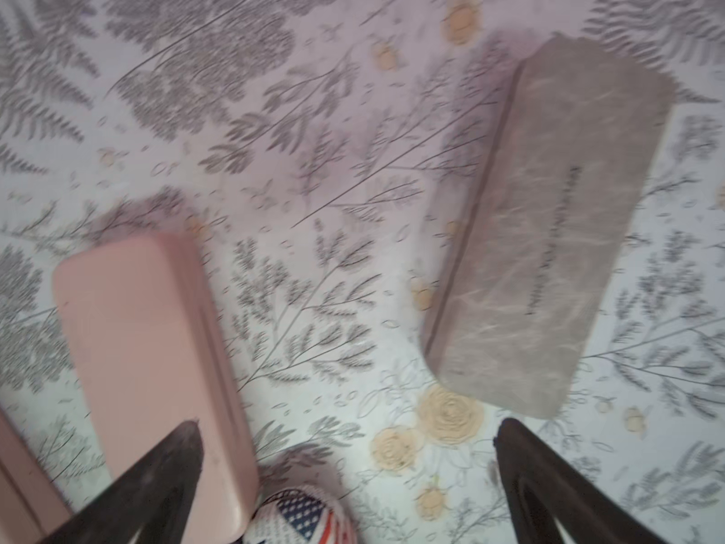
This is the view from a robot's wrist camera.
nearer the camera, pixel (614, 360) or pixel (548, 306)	pixel (548, 306)
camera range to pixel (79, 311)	0.141 m
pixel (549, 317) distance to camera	0.146 m
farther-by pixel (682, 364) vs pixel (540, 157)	0.045 m
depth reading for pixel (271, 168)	0.172 m
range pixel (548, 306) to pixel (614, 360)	0.077 m
